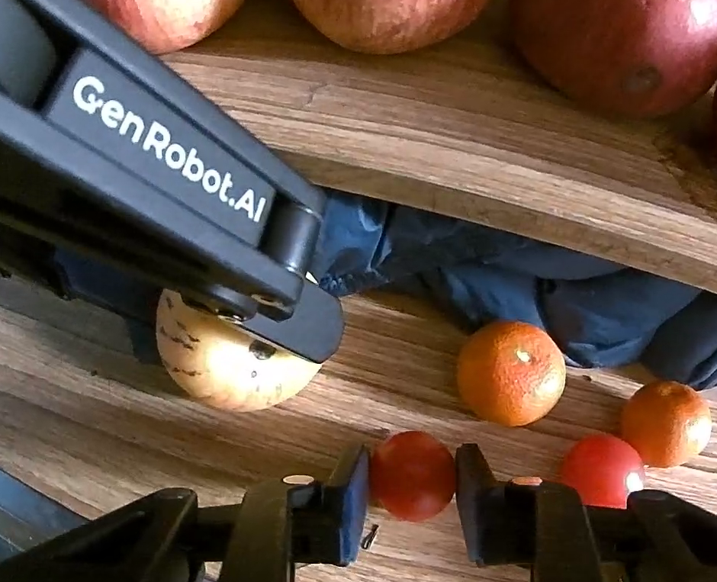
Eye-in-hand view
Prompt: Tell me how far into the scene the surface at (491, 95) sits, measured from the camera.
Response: Approx. 15.6 centimetres.

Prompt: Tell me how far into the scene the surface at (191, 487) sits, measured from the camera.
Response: Approx. 16.3 centimetres.

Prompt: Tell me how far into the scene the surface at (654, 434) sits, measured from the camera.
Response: Approx. 14.8 centimetres.

